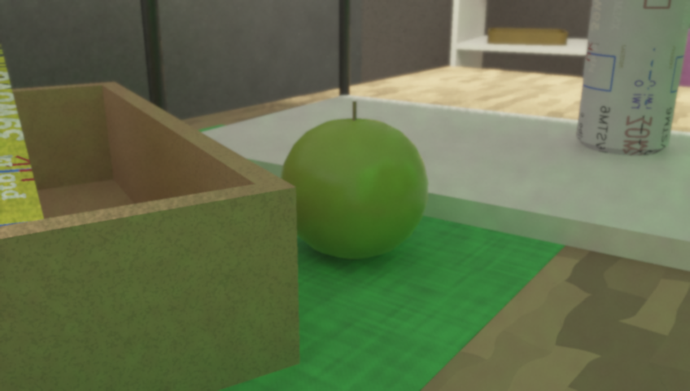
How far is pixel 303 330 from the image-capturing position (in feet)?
0.919

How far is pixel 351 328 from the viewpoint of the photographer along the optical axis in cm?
28.2

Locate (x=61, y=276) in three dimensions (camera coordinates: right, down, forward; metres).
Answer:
(-0.088, 0.025, 0.197)

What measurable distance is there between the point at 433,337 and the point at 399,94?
640 millimetres

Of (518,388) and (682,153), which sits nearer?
(518,388)

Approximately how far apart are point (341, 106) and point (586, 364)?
0.484 meters

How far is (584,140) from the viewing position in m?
0.519

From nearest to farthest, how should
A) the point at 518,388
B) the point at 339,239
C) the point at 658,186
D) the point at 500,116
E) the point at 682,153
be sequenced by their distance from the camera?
1. the point at 518,388
2. the point at 339,239
3. the point at 658,186
4. the point at 682,153
5. the point at 500,116

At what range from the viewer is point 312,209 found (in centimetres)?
31.9

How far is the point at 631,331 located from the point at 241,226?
0.181 meters

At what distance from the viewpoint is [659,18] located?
46.3cm

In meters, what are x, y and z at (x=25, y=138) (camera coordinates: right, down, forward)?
(-0.225, -0.040, 0.444)

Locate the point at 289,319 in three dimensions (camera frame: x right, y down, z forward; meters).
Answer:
(-0.022, 0.049, 0.247)

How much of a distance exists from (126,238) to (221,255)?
0.034 metres

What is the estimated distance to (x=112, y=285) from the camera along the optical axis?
0.676 ft

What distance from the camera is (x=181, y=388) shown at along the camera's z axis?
0.230 metres

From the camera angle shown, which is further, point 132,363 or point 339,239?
point 339,239

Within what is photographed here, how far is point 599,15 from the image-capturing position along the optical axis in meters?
0.489

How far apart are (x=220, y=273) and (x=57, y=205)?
0.252m

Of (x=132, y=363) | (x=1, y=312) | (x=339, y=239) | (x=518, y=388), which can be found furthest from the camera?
(x=339, y=239)

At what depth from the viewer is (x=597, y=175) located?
0.450 metres

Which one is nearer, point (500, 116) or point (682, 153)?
point (682, 153)

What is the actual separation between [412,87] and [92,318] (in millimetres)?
779
